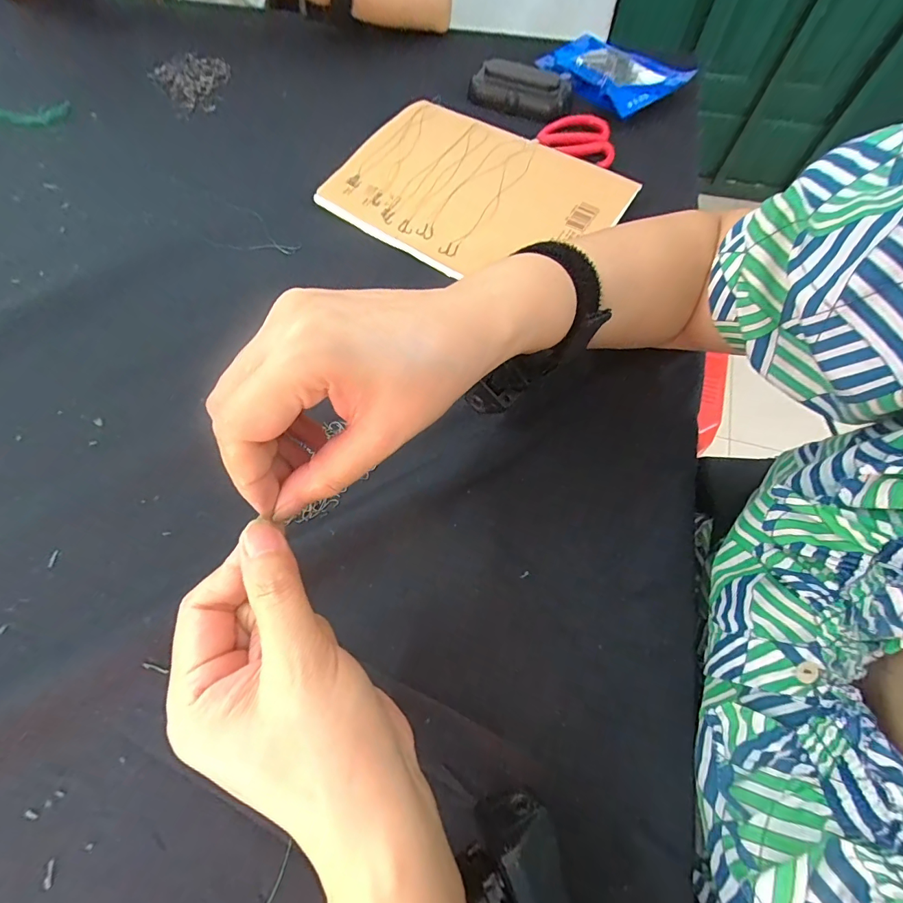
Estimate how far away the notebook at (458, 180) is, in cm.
40.4
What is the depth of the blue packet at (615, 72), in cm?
47.0
